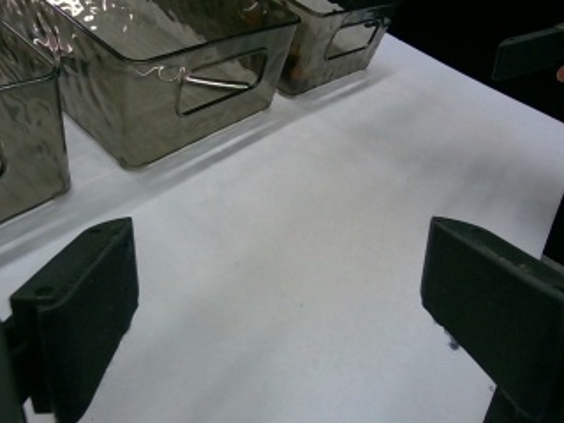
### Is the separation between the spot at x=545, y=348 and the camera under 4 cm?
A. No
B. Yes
A

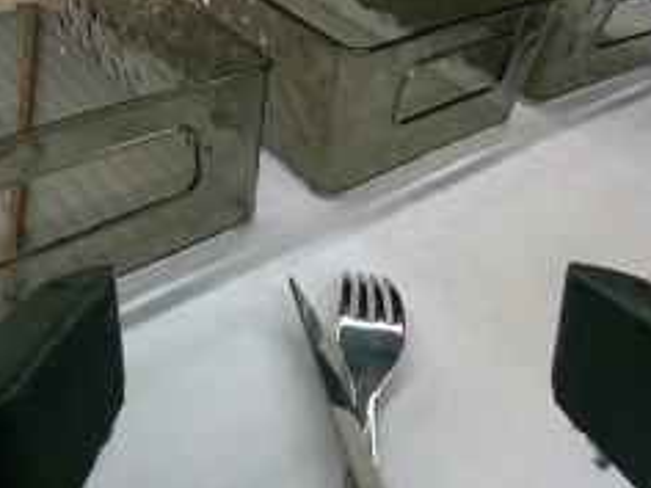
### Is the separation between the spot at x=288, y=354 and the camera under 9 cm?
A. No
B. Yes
A

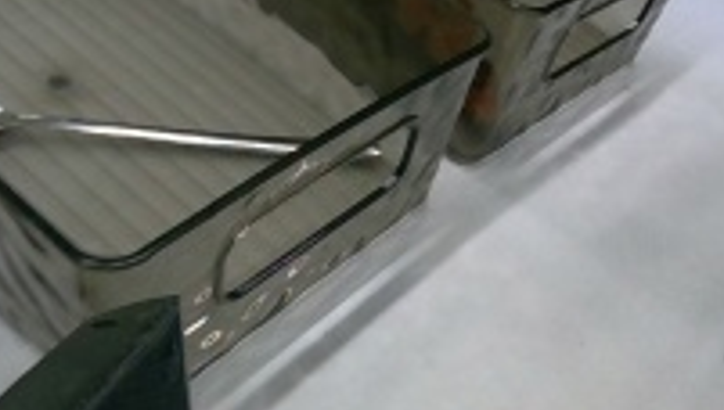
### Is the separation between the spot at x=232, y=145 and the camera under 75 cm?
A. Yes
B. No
A

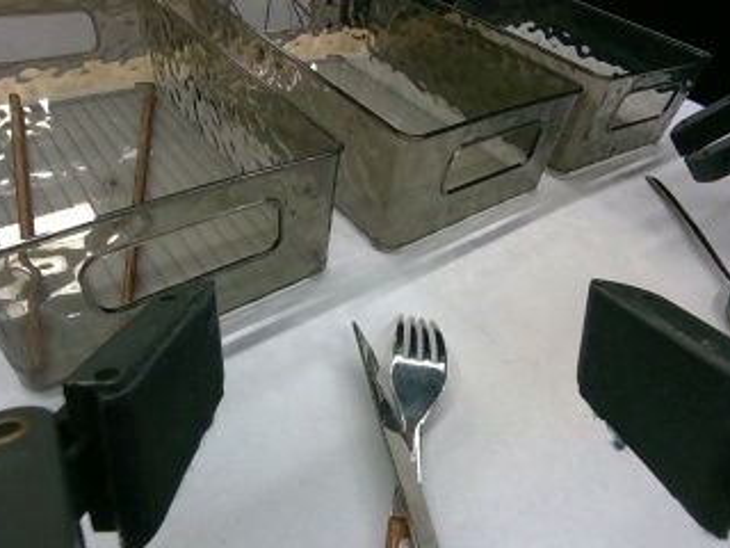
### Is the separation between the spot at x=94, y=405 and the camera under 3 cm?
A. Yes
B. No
B

